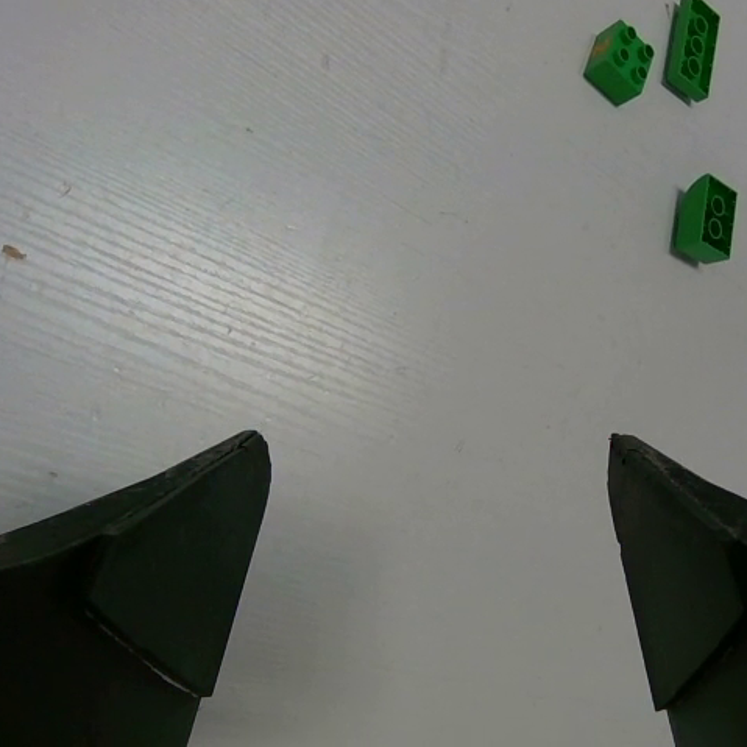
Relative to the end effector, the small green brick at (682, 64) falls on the right.
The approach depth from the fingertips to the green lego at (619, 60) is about 279 mm.
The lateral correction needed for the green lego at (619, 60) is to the right.
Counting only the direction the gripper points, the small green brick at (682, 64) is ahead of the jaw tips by 331 mm.
